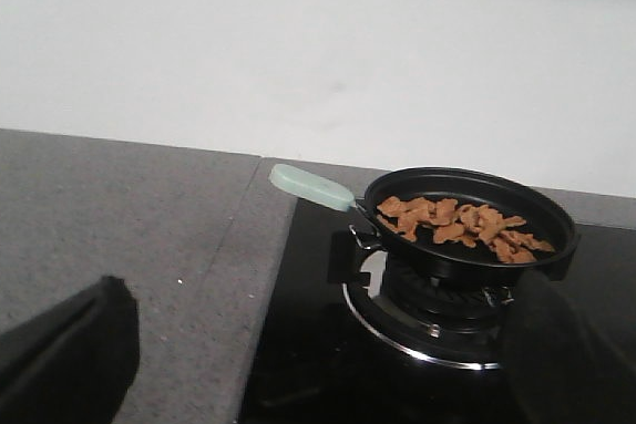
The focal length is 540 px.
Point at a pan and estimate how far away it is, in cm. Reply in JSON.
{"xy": [464, 266], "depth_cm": 36.1}
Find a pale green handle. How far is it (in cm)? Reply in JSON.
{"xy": [299, 183], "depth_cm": 38.6}
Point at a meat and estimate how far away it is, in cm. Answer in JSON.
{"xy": [469, 224], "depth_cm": 44.1}
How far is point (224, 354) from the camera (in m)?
0.391
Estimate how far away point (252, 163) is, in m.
0.692
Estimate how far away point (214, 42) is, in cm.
64.4
